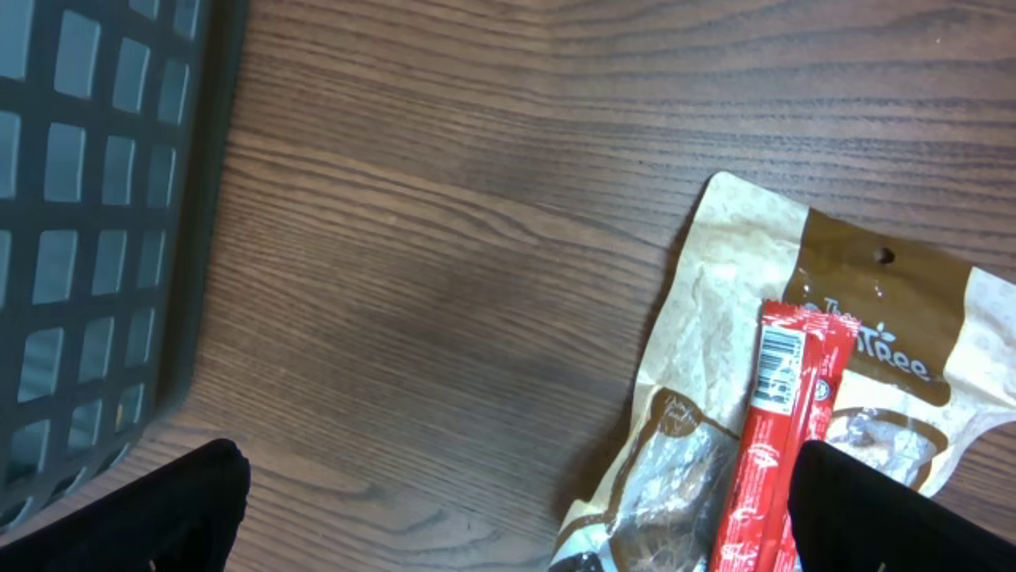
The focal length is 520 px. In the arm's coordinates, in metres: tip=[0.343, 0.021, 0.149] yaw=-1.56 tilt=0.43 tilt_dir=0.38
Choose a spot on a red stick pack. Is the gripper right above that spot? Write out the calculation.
Red stick pack: pixel (805, 340)
Going straight down, the gripper lands at: (561, 339)
Offset right in the picture ≈ 0.097 m
Offset up in the picture ≈ 0.007 m
Picture right, in the arm's axes = (cos(yaw), sin(yaw)) = (cos(-1.56), sin(-1.56)) = (0.011, -1.000)
Picture up, in the arm's axes = (-sin(yaw), cos(yaw)) = (1.000, 0.011)
Move = offset right × picture right + offset up × picture up = 0.097 × (0.011, -1.000) + 0.007 × (1.000, 0.011) = (0.008, -0.097) m
Target = tip + move = (0.343, 0.021) + (0.008, -0.097) = (0.351, -0.076) m
Distance to move = √(0.008² + (-0.097)²) = 0.097 m
Lined up (within 0.02 m)? 0.097 ≥ 0.02, so no
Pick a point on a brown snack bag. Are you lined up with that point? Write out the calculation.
Brown snack bag: pixel (926, 396)
Going straight down, the gripper lands at: (561, 339)
Offset right in the picture ≈ 0.148 m
Offset up in the picture ≈ -0.016 m
Picture right, in the arm's axes = (cos(yaw), sin(yaw)) = (cos(-1.56), sin(-1.56)) = (0.011, -1.000)
Picture up, in the arm's axes = (-sin(yaw), cos(yaw)) = (1.000, 0.011)
Move = offset right × picture right + offset up × picture up = 0.148 × (0.011, -1.000) + (-0.016) × (1.000, 0.011) = (-0.014, -0.148) m
Target = tip + move = (0.343, 0.021) + (-0.014, -0.148) = (0.329, -0.127) m
Distance to move = √((-0.014)² + (-0.148)²) = 0.149 m
Lined up (within 0.02 m)? 0.149 ≥ 0.02, so no
